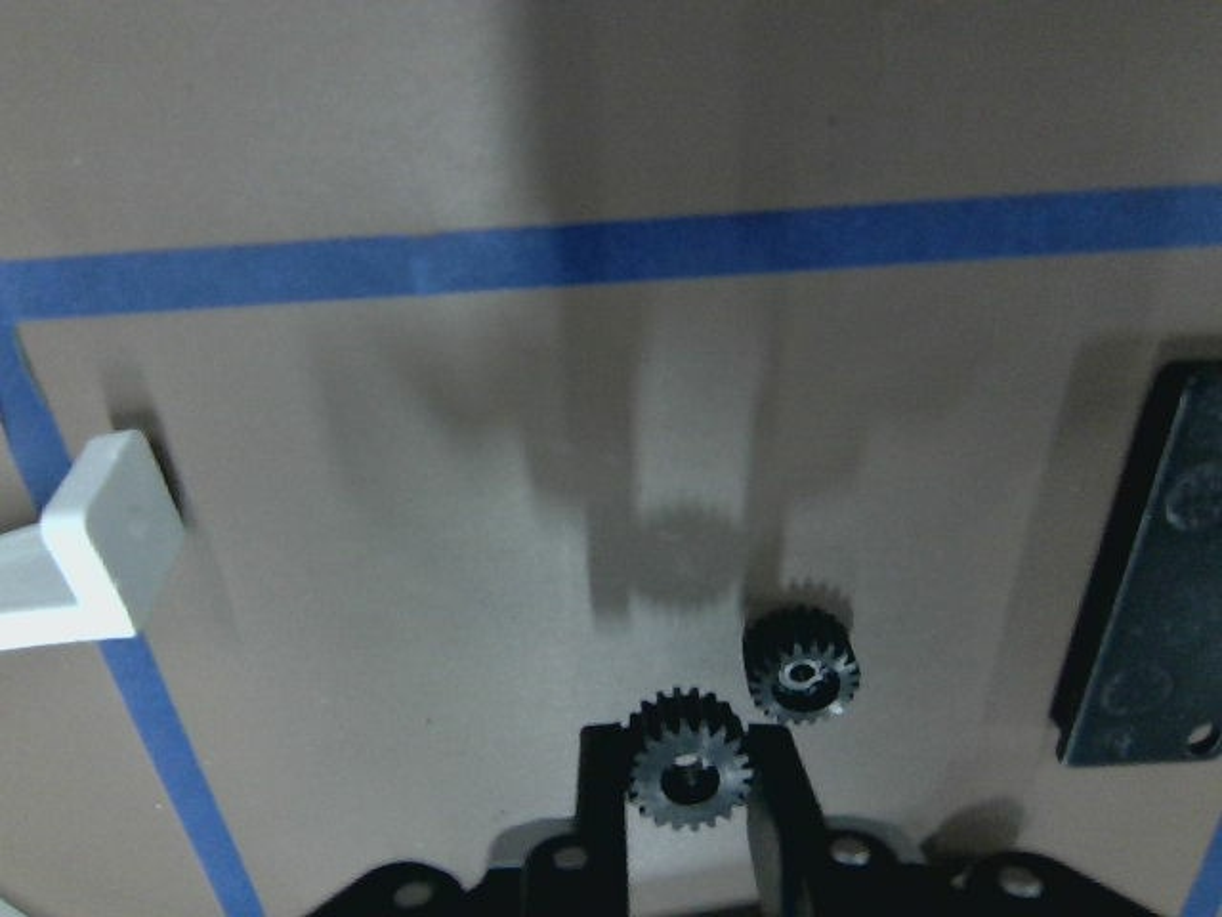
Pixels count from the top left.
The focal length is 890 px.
The real-world width of the gear at (690, 763) is close to 2 cm.
